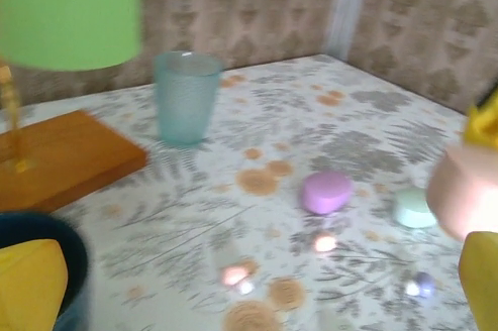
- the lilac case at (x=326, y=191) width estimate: 5.4 cm
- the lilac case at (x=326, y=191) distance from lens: 39.8 cm
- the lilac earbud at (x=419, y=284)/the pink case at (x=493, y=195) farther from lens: the lilac earbud
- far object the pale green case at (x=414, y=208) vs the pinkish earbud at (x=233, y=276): the pale green case
